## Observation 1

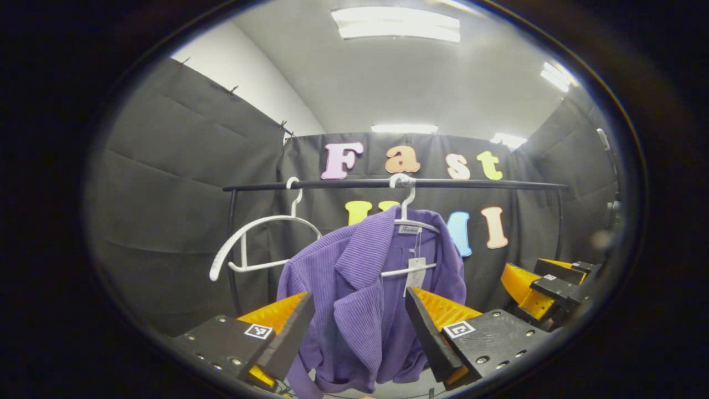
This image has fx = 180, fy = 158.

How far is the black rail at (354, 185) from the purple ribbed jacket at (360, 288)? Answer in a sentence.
The distance separating the black rail at (354, 185) and the purple ribbed jacket at (360, 288) is roughly 21.0 cm.

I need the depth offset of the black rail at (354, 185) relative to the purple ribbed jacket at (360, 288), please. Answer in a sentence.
The depth gap between the purple ribbed jacket at (360, 288) and the farther black rail at (354, 185) is 13.6 cm.

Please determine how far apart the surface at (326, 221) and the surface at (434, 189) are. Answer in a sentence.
The straight-line distance between the surface at (326, 221) and the surface at (434, 189) is 72.1 cm.

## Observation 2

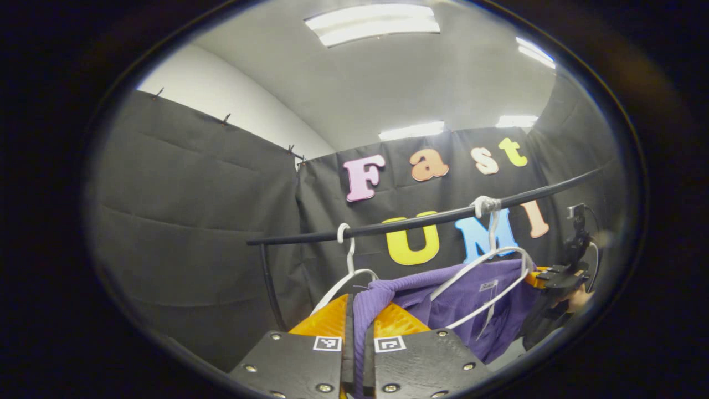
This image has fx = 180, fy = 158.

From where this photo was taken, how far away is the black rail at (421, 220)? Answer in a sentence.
The black rail at (421, 220) appears at a camera distance of 23.6 cm.

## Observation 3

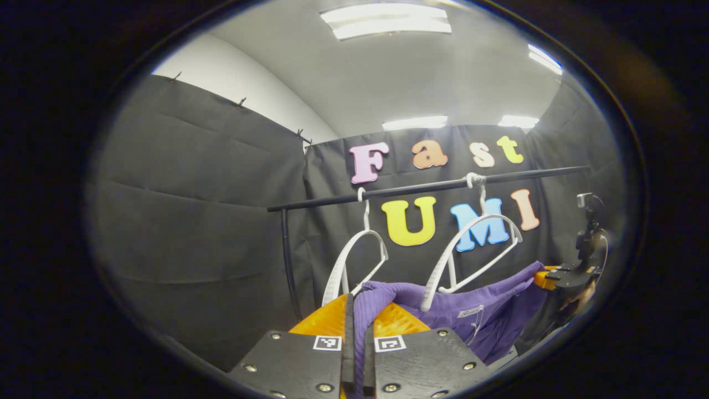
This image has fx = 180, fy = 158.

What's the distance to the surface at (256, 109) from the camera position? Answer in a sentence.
In this image, the depth of the surface at (256, 109) is roughly 107.6 cm.

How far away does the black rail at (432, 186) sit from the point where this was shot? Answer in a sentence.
The depth of the black rail at (432, 186) is 30.9 cm.

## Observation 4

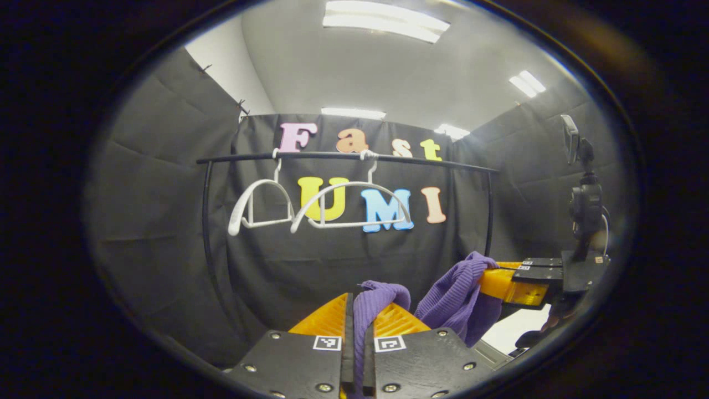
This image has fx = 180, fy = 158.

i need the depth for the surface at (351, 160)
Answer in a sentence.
The surface at (351, 160) appears at a camera distance of 122.4 cm.

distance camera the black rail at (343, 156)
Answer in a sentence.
From the lens, the black rail at (343, 156) is about 41.3 cm away.

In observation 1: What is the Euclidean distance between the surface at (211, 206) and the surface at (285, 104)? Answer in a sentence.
Measured in 3D, the distance from the surface at (211, 206) to the surface at (285, 104) is 157.4 cm.

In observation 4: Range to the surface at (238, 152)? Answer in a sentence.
The photo places the surface at (238, 152) at a depth of 98.1 cm.

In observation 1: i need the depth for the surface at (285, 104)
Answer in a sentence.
The surface at (285, 104) sits 160.6 cm from the camera.

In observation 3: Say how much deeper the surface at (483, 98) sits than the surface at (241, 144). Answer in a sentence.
From the viewpoint, the surface at (483, 98) is farther than the surface at (241, 144) by approximately 89.0 cm.

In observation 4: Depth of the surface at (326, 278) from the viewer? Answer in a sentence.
The distance from the camera to the surface at (326, 278) is 93.1 cm.

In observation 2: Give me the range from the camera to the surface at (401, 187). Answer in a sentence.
The depth of the surface at (401, 187) is 104.8 cm.

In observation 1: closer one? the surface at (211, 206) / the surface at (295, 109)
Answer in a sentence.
Of the surface at (211, 206) and the surface at (295, 109), the shallower in depth is the surface at (211, 206).

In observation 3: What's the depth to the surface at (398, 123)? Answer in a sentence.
The depth of the surface at (398, 123) is 264.6 cm.

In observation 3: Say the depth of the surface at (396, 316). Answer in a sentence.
From where the picture was taken, the surface at (396, 316) is about 8.8 cm away.

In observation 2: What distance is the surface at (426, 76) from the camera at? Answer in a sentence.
The surface at (426, 76) sits 145.7 cm from the camera.

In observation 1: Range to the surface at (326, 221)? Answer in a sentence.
Seen from the camera, the surface at (326, 221) lies at a depth of 106.6 cm.

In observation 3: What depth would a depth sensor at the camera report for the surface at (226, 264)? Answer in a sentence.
Looking through the camera, the surface at (226, 264) is about 56.2 cm away.

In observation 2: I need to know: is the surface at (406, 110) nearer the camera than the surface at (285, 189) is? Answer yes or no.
no

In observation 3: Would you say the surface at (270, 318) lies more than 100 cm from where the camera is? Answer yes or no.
no

